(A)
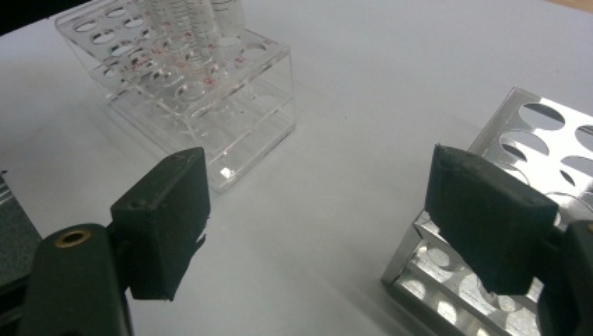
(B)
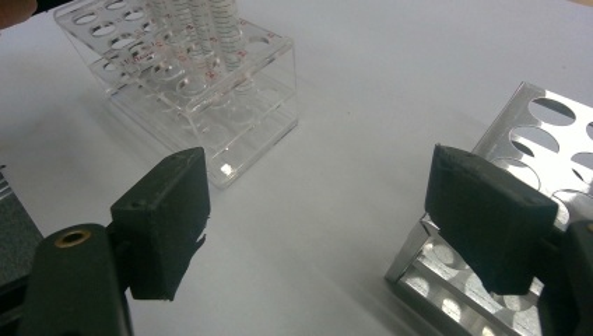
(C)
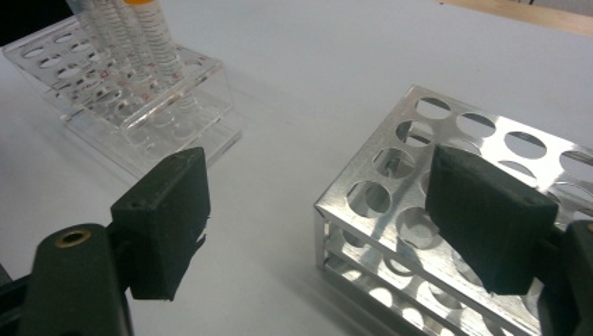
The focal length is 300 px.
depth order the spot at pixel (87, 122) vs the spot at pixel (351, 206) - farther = spot at pixel (87, 122)
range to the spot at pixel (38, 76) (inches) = 8.2
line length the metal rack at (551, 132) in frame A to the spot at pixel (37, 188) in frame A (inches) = 12.3
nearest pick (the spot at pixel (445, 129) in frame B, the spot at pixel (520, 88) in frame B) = spot at pixel (520, 88) in frame B
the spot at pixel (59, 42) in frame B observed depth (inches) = 12.5
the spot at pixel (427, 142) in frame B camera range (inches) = 8.7
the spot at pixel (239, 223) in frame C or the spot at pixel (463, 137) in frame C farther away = spot at pixel (239, 223) in frame C
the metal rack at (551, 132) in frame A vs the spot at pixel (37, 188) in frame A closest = metal rack at (551, 132) in frame A
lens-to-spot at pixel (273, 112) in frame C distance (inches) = 10.8
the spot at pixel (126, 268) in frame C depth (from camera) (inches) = 2.7
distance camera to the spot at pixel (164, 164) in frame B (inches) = 3.5
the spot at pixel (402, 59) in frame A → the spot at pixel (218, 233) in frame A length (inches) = 8.9
